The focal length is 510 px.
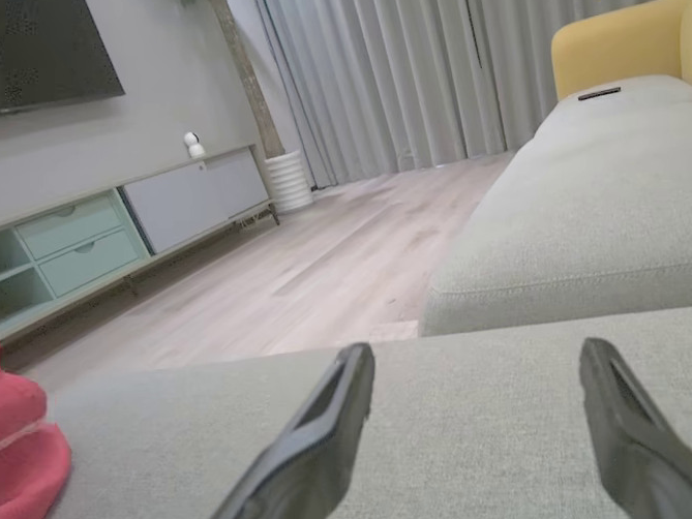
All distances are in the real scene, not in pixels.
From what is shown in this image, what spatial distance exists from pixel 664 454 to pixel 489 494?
170 millimetres

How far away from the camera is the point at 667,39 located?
2.187 m

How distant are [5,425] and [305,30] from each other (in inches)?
156.49

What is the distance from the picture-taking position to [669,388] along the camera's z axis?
23.3 cm

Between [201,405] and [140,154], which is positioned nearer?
[201,405]

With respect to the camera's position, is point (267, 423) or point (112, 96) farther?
point (112, 96)

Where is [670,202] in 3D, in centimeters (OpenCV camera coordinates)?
(38.0, -7.3, 54.7)

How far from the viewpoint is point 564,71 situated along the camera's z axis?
2530 mm

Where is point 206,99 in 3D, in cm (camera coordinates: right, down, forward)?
(-82.3, -96.8, 353.0)

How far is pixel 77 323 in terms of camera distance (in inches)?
97.38

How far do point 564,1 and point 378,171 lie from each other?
1.727 m

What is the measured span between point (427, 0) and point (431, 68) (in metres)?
0.410

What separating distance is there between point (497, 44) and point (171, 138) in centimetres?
208.3

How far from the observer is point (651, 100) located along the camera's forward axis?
136.3cm

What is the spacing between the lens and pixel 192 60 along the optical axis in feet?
11.412

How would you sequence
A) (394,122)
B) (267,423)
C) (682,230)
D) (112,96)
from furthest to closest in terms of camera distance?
(394,122), (112,96), (682,230), (267,423)

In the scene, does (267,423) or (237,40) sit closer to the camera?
(267,423)

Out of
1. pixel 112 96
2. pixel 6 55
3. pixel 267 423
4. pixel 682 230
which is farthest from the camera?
pixel 112 96

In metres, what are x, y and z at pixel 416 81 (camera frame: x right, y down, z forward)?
(0.501, -1.248, 3.711)

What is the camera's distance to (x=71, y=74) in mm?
2694

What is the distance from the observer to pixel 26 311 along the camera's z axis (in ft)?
7.060

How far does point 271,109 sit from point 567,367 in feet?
13.123

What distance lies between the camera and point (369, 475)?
25.7 centimetres
